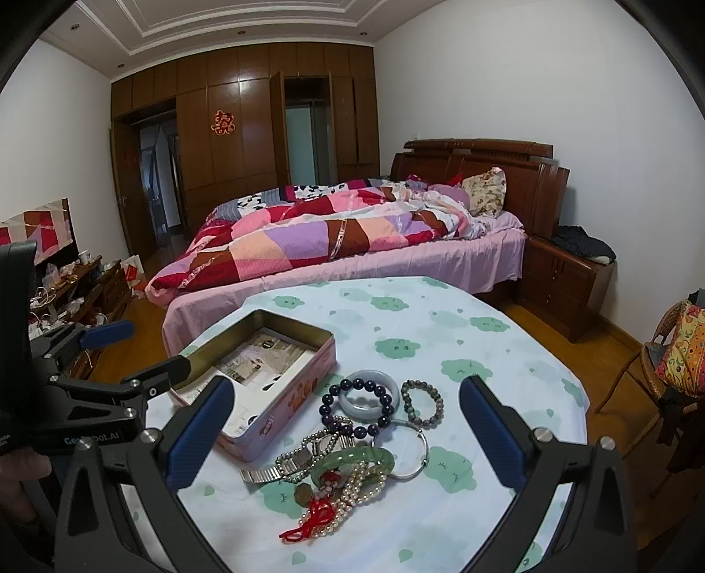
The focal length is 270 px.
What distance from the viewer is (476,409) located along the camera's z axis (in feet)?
0.293

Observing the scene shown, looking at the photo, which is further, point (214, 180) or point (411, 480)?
point (214, 180)

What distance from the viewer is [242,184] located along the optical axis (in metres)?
2.910

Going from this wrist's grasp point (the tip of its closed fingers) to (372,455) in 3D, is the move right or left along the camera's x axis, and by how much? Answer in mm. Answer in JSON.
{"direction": "right", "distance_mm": 24}

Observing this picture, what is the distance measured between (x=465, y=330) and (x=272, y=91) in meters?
3.435

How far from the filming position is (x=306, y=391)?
1.007ft

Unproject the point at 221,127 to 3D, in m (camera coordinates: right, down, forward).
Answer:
(-1.447, -2.046, 2.474)

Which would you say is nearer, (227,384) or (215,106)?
(227,384)

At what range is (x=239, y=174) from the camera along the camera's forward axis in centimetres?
284.3

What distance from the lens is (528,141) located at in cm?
130.3

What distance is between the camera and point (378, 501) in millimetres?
191

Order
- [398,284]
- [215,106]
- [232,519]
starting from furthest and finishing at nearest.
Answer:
[215,106] > [398,284] > [232,519]

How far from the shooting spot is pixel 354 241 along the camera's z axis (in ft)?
3.624

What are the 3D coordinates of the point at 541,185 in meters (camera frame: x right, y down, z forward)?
(1.208, -0.706, 1.214)

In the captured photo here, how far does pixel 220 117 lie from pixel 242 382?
335.0 cm

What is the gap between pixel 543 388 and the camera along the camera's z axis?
0.264 metres

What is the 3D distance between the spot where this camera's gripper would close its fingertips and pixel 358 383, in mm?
181

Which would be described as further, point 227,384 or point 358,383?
point 358,383

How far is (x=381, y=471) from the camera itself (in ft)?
0.662

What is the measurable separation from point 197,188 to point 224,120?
0.889 metres

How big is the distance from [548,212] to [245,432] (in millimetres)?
1787

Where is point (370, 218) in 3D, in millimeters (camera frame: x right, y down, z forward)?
(127, -389, 1236)

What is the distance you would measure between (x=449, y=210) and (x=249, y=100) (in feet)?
9.142

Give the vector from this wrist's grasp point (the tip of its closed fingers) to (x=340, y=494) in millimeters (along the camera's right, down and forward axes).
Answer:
(-4, 133, 63)

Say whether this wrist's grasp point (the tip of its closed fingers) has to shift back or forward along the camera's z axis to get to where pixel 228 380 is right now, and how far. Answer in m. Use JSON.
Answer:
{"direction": "back", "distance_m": 0.027}

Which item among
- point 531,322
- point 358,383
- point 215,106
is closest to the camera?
point 358,383

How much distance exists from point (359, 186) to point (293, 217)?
123.9cm
